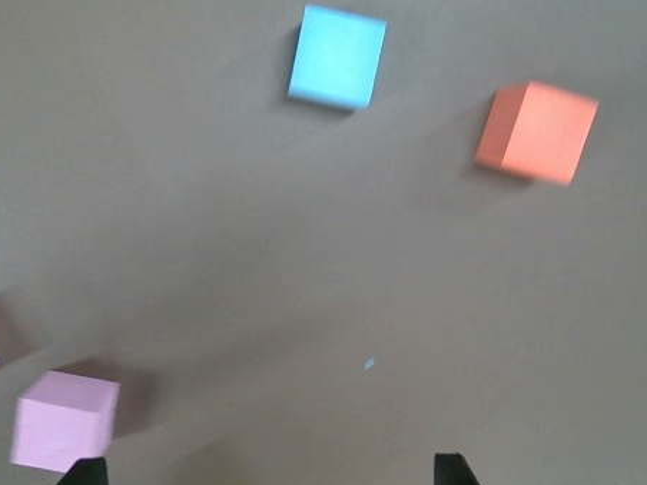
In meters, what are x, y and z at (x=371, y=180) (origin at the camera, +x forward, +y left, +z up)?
(0.486, -0.041, 0.053)

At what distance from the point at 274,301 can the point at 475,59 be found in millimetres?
271

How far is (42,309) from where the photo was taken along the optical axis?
1.568ft

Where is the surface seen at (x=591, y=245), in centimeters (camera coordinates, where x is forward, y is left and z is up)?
(51.6, -24.7, -0.3)

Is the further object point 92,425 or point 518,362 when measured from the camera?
point 518,362

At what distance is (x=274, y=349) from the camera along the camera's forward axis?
50.5cm

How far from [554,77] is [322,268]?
0.259m

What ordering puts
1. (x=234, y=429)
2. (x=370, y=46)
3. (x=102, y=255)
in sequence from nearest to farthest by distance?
1. (x=370, y=46)
2. (x=102, y=255)
3. (x=234, y=429)

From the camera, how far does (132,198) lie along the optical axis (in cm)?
46.8

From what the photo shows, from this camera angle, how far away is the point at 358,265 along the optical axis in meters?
0.498

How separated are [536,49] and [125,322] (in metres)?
0.428

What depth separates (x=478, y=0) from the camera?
467mm

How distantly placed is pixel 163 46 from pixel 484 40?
0.265m

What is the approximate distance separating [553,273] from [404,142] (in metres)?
0.188

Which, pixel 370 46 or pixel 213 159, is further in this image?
pixel 213 159

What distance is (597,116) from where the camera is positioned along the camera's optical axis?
0.494 meters

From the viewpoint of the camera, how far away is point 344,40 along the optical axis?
0.406m

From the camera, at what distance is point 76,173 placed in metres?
0.460

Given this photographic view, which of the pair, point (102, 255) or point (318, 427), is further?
point (318, 427)

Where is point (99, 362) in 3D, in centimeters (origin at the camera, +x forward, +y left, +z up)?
(49.2, 20.3, -10.9)

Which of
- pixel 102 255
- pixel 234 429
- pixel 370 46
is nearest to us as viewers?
pixel 370 46

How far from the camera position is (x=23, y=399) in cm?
43.3

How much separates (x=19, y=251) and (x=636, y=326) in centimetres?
57.2
